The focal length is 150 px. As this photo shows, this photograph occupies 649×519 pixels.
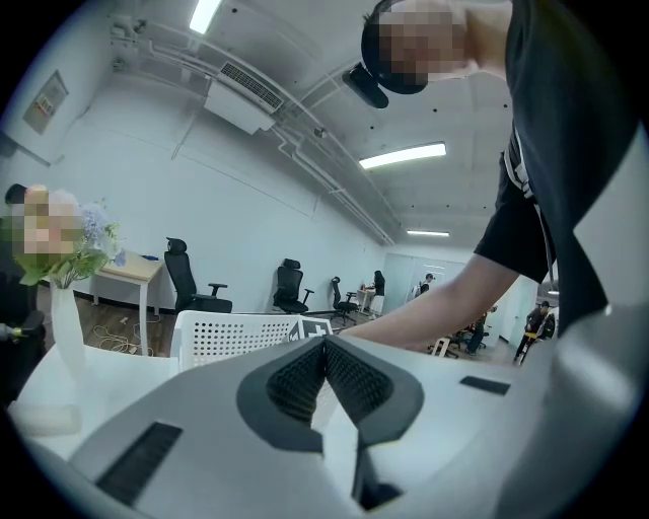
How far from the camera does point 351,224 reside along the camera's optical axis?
14.192ft

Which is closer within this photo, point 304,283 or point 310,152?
point 310,152

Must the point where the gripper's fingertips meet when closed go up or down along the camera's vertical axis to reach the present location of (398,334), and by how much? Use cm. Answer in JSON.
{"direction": "down", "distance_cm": 7.3}

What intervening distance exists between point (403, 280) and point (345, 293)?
7.913 feet

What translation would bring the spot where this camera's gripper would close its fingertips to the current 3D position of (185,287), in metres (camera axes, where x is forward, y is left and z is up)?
(1.184, 1.500, -0.247)

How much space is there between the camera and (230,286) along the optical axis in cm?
224.6

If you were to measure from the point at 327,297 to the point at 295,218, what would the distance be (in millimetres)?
2161

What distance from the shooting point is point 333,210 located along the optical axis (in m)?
3.726

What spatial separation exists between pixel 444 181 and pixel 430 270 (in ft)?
9.929

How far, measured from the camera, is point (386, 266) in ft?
18.915

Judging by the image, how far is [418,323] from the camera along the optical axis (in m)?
0.223

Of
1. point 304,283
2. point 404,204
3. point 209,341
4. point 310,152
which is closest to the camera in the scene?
point 209,341

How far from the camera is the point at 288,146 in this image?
2.172 meters

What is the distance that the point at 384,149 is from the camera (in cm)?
256.0

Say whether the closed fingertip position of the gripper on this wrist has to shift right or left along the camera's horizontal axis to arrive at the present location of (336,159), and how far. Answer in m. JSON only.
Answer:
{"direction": "right", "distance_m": 0.227}

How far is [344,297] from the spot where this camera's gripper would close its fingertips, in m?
4.550

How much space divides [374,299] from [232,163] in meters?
4.740

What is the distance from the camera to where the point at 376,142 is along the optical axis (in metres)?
2.474

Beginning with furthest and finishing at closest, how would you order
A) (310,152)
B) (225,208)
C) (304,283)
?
(304,283) > (310,152) > (225,208)

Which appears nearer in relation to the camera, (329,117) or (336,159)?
(329,117)

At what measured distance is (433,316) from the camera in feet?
0.718

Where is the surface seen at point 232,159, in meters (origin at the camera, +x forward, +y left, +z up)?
(1.964, 1.454, 1.590)

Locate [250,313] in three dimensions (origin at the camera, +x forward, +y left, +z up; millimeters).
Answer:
(2533, 1328, -987)

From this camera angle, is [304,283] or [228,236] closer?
[228,236]

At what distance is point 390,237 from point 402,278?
1.616m

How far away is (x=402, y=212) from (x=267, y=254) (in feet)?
15.649

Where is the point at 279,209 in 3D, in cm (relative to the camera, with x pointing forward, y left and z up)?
(271.1, 83.7, 93.6)
